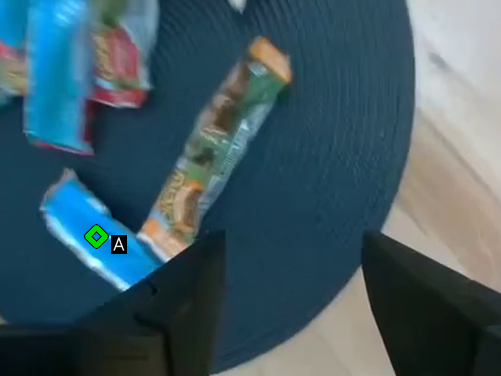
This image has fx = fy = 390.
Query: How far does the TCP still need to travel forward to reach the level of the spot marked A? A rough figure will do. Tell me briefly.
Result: 11 cm.
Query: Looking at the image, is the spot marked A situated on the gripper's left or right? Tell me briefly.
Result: Left.
